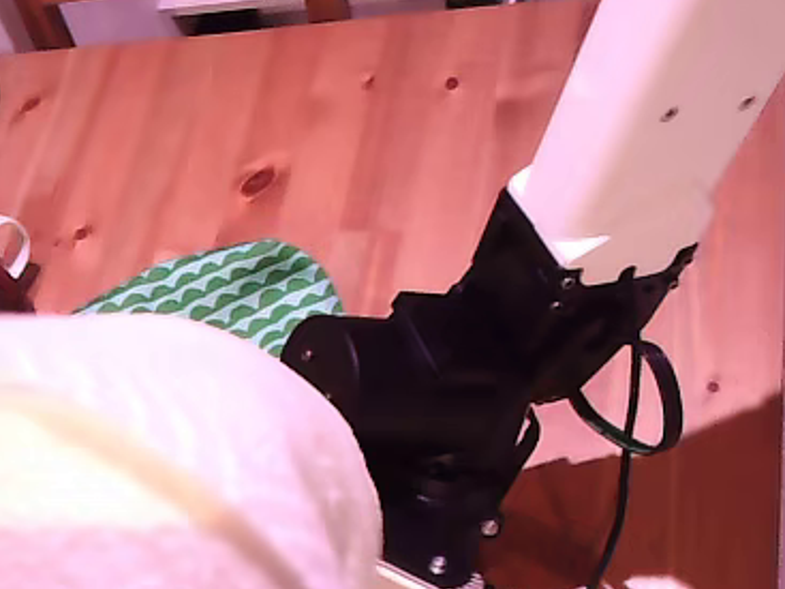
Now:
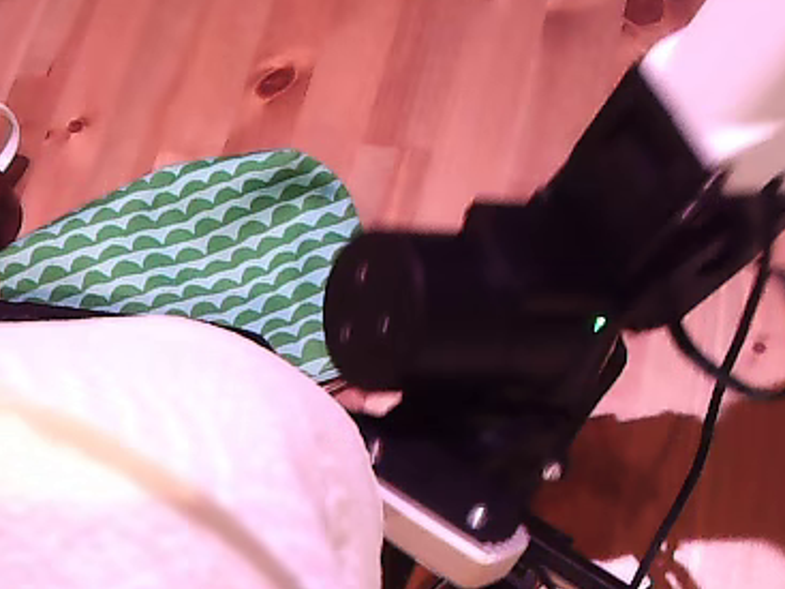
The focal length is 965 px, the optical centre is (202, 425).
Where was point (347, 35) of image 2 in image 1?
[320, 136]
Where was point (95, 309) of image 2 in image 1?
hidden
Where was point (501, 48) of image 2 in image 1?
[458, 137]
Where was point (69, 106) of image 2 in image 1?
[74, 216]
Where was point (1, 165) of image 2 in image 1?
[14, 273]
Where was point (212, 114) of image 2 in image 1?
[202, 214]
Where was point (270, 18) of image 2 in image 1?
[250, 126]
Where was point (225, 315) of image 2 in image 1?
hidden
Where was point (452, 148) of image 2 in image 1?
[420, 228]
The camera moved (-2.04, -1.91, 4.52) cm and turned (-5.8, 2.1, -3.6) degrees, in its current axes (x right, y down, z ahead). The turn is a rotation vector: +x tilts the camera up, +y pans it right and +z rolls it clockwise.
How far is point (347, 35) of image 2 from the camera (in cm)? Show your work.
Match in image 1: (320, 136)
Lens distortion: small
Without the rotation = (320, 136) rotated by (5.8, -2.1, 3.6) degrees = (309, 35)
Shift in x = 309 - 347 = -38 px
Pixels from centre = 309 - 202 = 107 px
Depth = (focal length * move right - pixels from centre * move ahead) / shift = (965 * (-2.04) - 107 * 4.52) / (-38) = (-1968.6 - 483.64) / (-38) = -2452.24 / (-38) = 64.5 cm
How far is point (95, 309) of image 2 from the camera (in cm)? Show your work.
Match in image 1: hidden, so can't triangulate
Estimated depth ~ 58.8 cm
